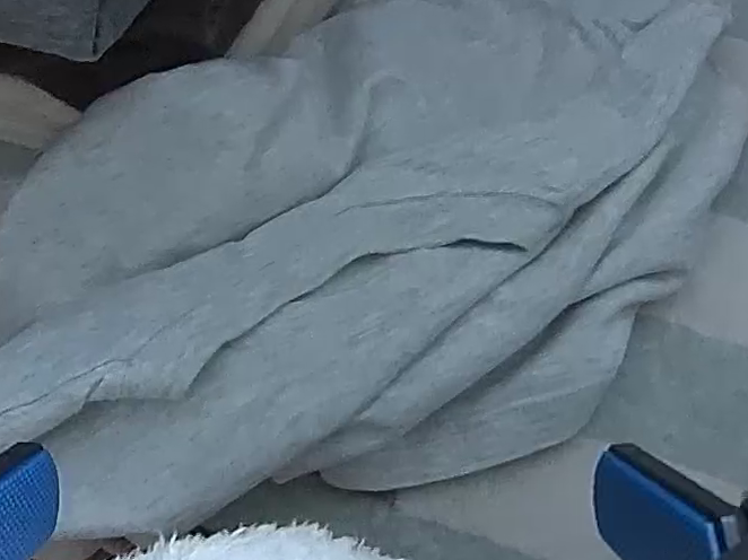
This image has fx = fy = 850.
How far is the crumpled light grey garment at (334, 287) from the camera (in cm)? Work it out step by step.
Actual size ≈ 18.3 cm
Edges: (213, 61), (438, 481)
Size in pixels = √((438 - 213)² + (481 - 61)²) = 476 px
Depth = focal length · actual size / size in pixels = 850 · 18.3 / 476 = 32.7 cm
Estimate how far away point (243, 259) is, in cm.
31.3
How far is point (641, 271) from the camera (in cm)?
33.1
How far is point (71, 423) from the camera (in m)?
0.290
